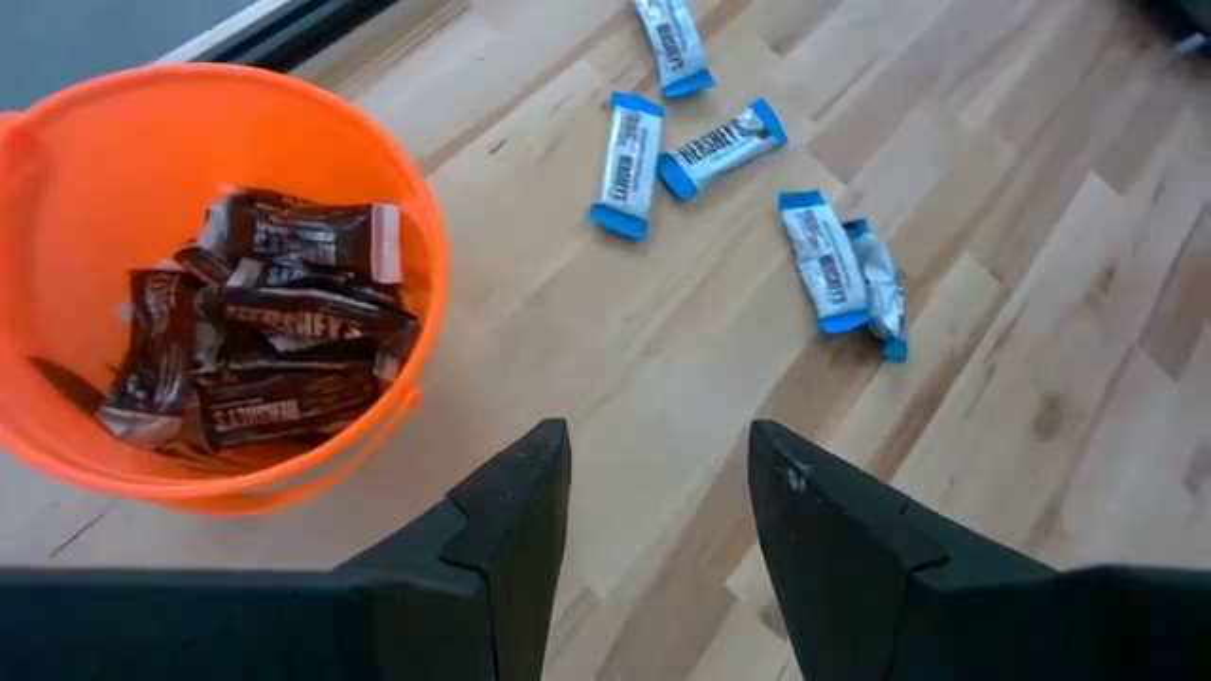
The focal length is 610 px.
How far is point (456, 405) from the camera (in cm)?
31.2
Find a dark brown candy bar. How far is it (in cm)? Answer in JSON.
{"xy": [140, 413], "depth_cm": 21.8}
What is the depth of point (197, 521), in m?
0.273
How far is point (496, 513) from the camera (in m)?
0.070
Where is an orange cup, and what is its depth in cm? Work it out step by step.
Location: (127, 150)
Endpoints: (224, 65), (224, 511)
Apparent size = 511 - 65 = 446 px
Physical size ≈ 15.2 cm
Distance = focal length * physical size / apparent size = 610 * 15.2 / 446 = 20.8 cm
